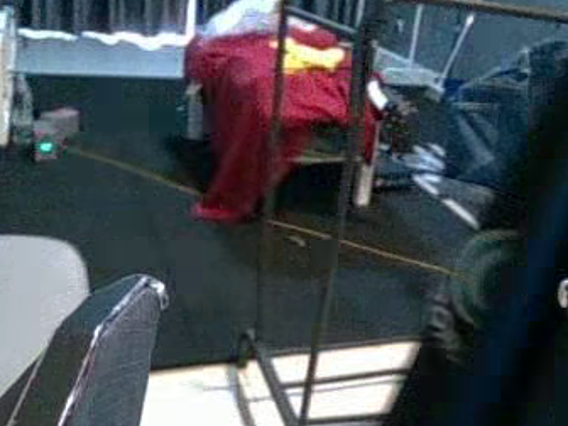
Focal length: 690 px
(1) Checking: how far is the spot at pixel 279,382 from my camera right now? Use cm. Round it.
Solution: 130 cm
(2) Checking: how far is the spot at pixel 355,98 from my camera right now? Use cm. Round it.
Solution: 103 cm
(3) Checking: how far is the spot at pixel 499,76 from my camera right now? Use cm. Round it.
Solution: 114 cm
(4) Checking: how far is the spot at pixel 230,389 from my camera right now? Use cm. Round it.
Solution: 145 cm
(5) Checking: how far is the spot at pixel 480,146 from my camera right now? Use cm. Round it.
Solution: 115 cm
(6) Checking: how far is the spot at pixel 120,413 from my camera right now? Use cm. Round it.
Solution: 9 cm
